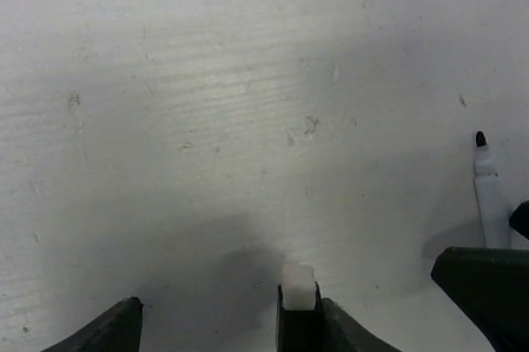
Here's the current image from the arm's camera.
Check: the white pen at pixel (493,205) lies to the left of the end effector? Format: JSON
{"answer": false}
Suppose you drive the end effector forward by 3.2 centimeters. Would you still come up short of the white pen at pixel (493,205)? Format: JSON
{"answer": true}
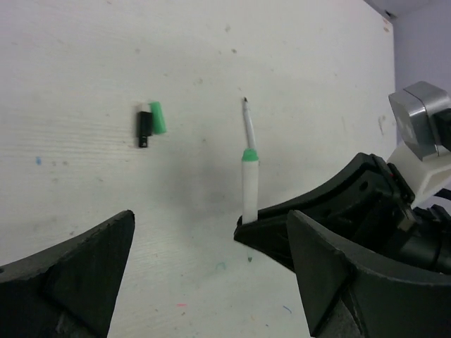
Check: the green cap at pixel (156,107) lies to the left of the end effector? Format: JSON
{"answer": true}
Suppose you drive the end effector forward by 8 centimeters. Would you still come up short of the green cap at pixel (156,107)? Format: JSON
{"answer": true}
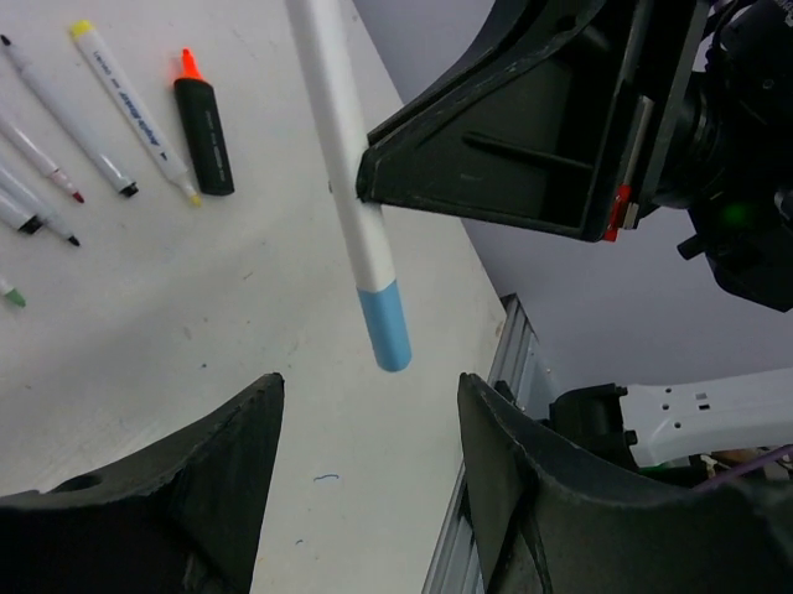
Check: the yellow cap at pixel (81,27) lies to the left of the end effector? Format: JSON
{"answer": true}
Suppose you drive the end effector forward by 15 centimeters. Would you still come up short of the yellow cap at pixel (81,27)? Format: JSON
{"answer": true}
